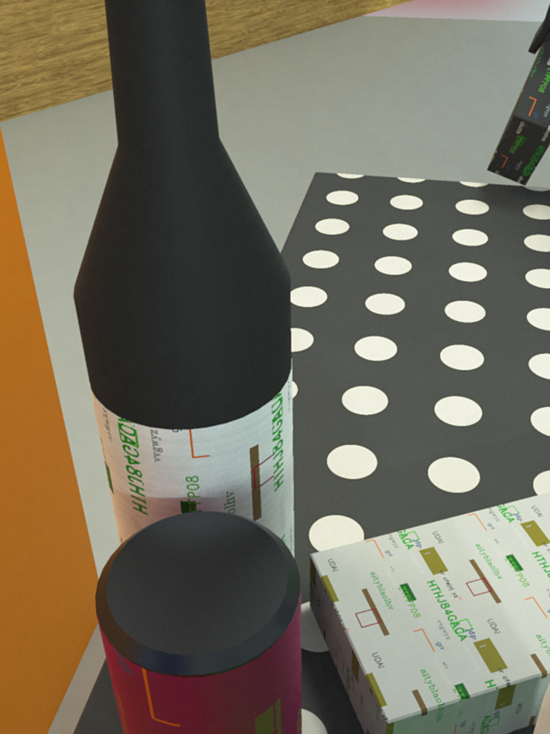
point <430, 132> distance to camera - 293.1 centimeters.
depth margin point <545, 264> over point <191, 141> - 41.9 centimeters.
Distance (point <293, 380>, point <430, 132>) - 255.9 centimeters.
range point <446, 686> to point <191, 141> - 22.8 centimeters.
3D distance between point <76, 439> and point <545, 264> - 118.9 centimeters.
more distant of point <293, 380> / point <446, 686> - Point <293, 380>.
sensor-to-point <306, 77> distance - 343.0 centimeters.
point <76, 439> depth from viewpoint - 167.7 centimeters.
